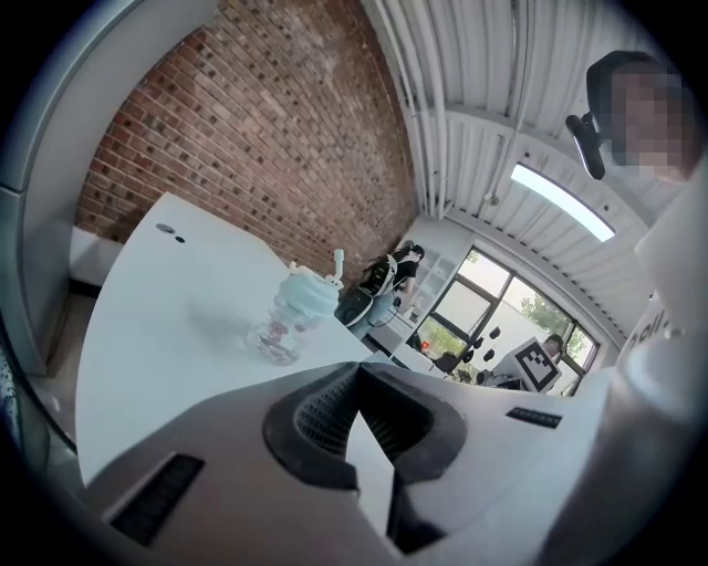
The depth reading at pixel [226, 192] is 0.77 metres.
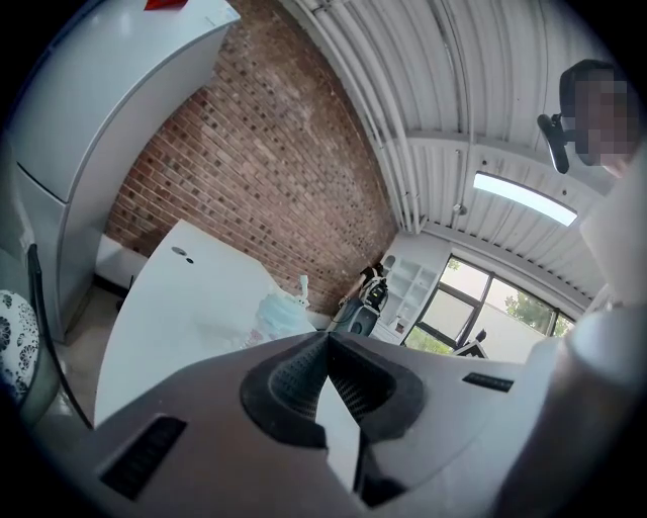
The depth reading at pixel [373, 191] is 2.01 metres.
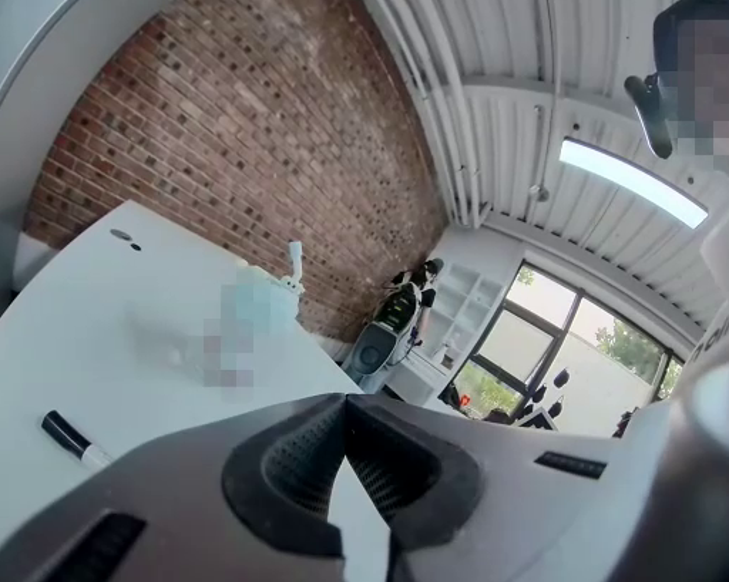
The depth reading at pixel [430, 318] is 2.61 metres.
